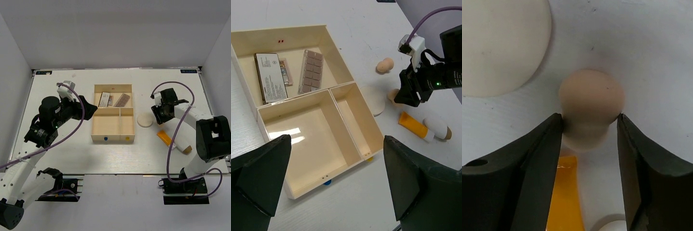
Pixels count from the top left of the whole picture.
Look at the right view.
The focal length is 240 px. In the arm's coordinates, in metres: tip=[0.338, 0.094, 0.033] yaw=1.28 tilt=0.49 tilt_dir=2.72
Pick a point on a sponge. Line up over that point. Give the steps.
Sponge: at (590, 104)
Where the gripper would land: (589, 119)
Offset right in the image ≈ 0.000 m
Offset up in the image ≈ 0.016 m
Image right, in the arm's axes = (cos(yaw), sin(yaw)) = (cos(1.28), sin(1.28)) = (0.287, 0.958)
Image up, in the arm's axes = (-sin(yaw), cos(yaw)) = (-0.958, 0.287)
Move = offset right · image right + offset up · image up = 0.000 · (0.287, 0.958) + 0.016 · (-0.958, 0.287) = (-0.015, 0.005) m
New position = tip + move = (0.338, 0.094) + (-0.015, 0.005) = (0.323, 0.099) m
Distance to move = √((-0.015)² + 0.005²) = 0.016 m
Lined up before the move (within 0.02 m)? 0.016 < 0.02, so yes
